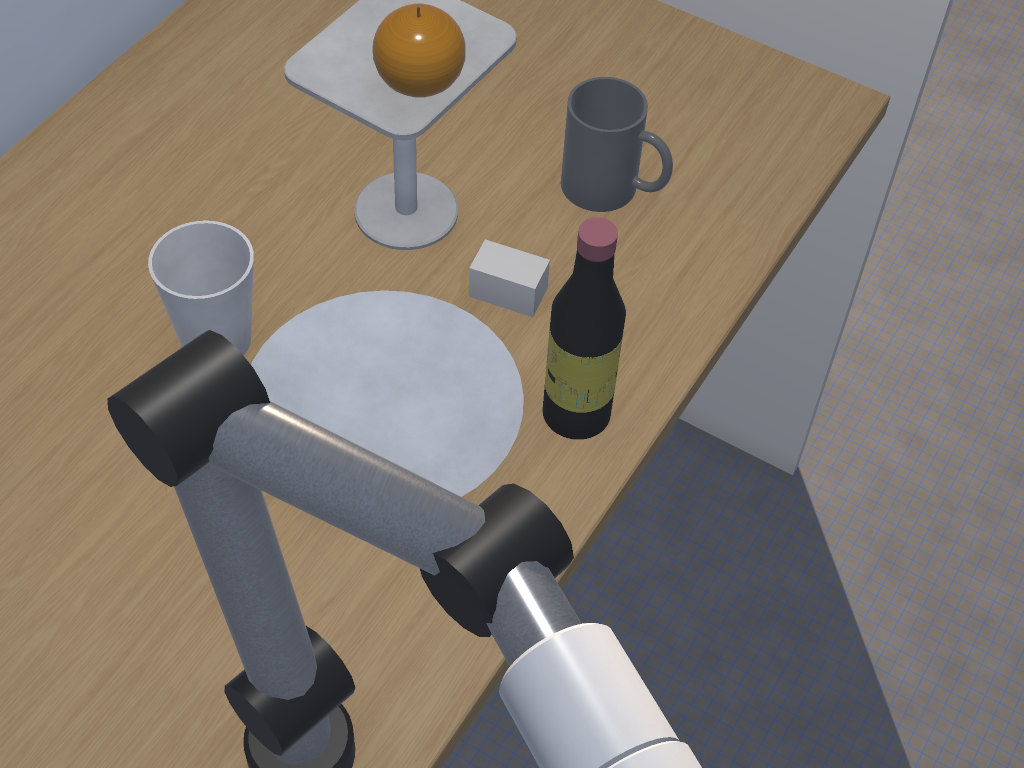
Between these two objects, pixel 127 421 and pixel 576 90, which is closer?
pixel 127 421

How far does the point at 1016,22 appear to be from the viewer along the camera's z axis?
296.0 cm

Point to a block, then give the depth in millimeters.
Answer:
[508,278], 1372 millimeters

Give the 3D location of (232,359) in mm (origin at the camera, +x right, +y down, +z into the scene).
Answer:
(-152, -13, 831)

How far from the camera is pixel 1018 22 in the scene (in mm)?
2961

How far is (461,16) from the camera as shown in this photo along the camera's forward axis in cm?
133.9

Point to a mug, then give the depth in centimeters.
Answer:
(608, 154), 141.9 centimeters

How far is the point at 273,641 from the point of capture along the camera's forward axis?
97.0cm

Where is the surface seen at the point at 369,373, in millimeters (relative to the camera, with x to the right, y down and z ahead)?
(-126, -9, 1347)

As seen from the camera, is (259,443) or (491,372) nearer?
(259,443)

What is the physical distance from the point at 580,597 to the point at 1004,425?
2.430 feet

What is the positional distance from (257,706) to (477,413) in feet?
1.278

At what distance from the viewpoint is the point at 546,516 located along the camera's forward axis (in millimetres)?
862

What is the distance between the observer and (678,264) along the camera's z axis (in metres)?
1.443

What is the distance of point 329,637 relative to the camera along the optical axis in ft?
3.920

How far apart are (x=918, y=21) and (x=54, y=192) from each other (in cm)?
91.1

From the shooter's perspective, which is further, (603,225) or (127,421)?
(603,225)

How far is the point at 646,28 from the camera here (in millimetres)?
1646

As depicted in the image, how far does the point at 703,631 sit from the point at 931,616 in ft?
1.079
